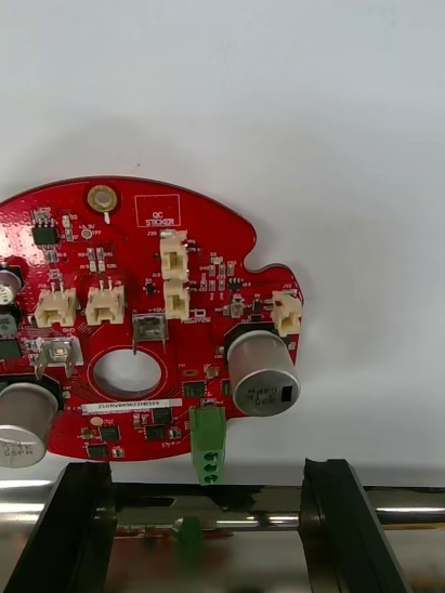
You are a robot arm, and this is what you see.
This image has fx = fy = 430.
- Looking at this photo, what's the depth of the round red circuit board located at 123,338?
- 10.8 centimeters, roughly.
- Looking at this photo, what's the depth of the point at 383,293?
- 12.2 centimeters, roughly.
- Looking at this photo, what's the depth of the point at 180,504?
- 13.8 centimeters, roughly.
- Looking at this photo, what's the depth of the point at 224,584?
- 12.6 centimeters, roughly.
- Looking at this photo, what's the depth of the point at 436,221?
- 11.6 centimeters, roughly.
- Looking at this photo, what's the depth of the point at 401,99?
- 10.2 centimeters, roughly.
